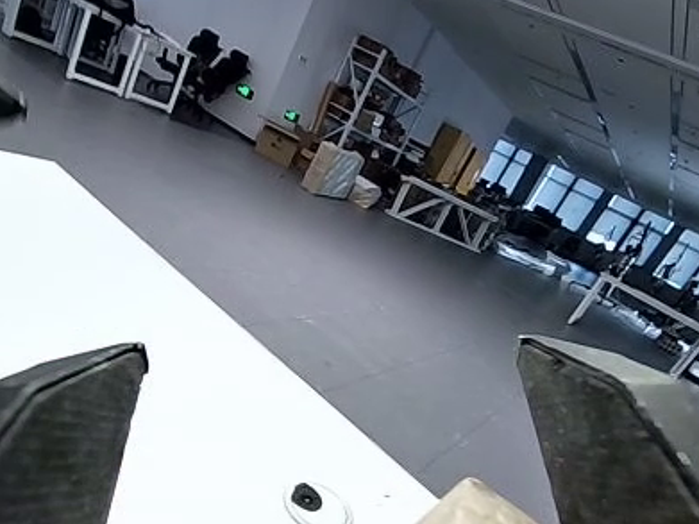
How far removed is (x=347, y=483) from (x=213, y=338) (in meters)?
0.20

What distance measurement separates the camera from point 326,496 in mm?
393

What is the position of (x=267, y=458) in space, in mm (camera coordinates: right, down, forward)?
(-63, 152, 401)

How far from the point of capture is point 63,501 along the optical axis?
0.07m

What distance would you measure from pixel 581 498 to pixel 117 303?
1.649 ft

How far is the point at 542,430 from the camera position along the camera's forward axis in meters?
0.09

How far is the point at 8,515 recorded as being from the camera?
0.06 metres

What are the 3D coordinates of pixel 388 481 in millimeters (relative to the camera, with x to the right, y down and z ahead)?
(34, 186, 445)

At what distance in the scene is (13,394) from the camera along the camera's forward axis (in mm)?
64

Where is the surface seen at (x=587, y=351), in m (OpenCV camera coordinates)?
(0.037, 0.014, 0.088)

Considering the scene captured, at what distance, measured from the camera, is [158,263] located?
0.63m

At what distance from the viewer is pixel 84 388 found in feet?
0.25

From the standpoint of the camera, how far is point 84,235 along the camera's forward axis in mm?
607

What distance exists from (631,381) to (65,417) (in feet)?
0.25

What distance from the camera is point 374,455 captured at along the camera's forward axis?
47.2 centimetres
